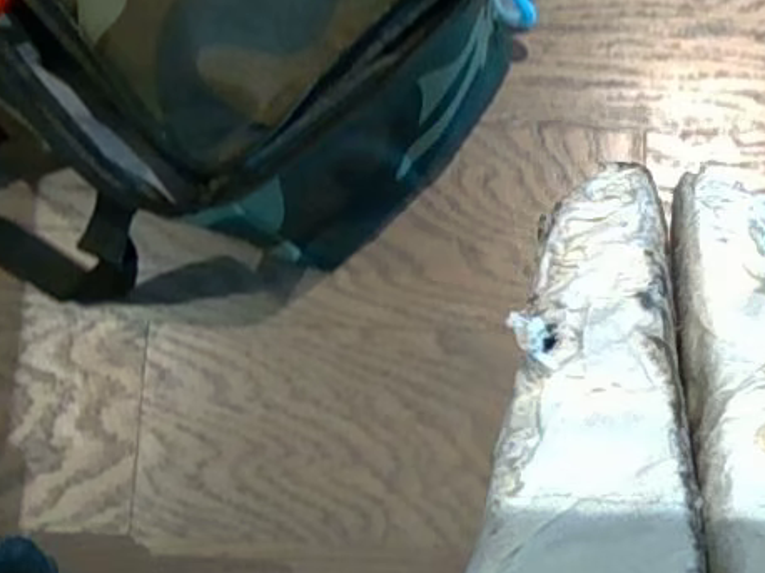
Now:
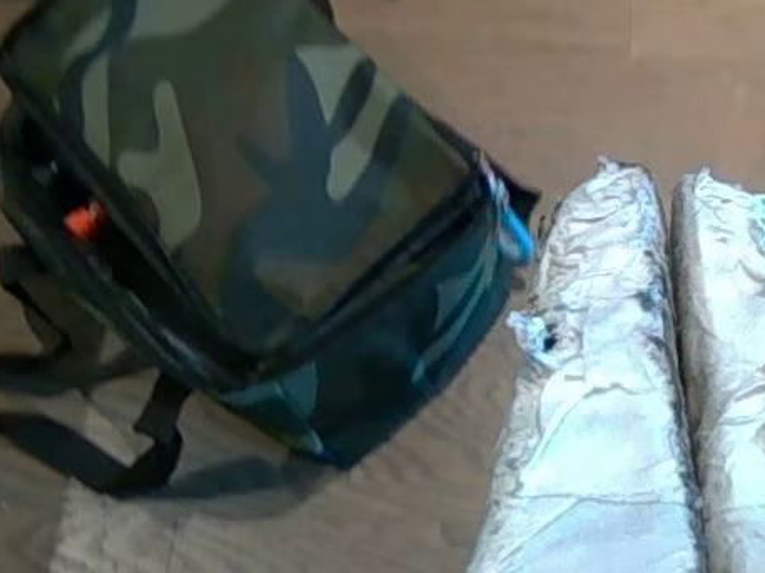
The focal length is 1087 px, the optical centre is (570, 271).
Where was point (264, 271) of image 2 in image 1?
[208, 67]
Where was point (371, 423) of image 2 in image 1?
[353, 224]
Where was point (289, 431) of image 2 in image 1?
[258, 242]
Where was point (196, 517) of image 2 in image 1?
[167, 323]
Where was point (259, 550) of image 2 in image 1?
[239, 360]
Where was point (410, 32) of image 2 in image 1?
out of view
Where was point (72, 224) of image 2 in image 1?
out of view
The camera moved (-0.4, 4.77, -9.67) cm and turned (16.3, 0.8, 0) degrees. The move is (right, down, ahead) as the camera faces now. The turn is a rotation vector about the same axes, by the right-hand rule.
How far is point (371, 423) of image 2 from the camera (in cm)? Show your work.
Same point in image 1: (353, 224)
Lens distortion: small
Without the rotation = (353, 224) rotated by (-16.3, -0.8, 0) degrees = (331, 539)
Disparity in y = 539 − 423 = 116 px
Pixels from centre = 539 − 271 = 268 px
Depth = (focal length × move down − pixels from centre × move ahead) ÷ disparity = (1087 × 4.77 − 268 × (-9.67)) ÷ 116 = (5184.99 − (-2591.56)) ÷ 116 = 7776.55 ÷ 116 = 67.0 cm
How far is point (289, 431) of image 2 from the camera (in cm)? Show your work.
Same point in image 1: (258, 242)
Lens distortion: small
Without the rotation = (258, 242) rotated by (-16.3, -0.8, 0) degrees = (231, 558)
Disparity in y = 558 − 431 = 127 px
Pixels from centre = 558 − 271 = 287 px
Depth = (focal length × move down − pixels from centre × move ahead) ÷ disparity = (1087 × 4.77 − 287 × (-9.67)) ÷ 127 = (5184.99 − (-2775.29)) ÷ 127 = 7960.28 ÷ 127 = 62.7 cm
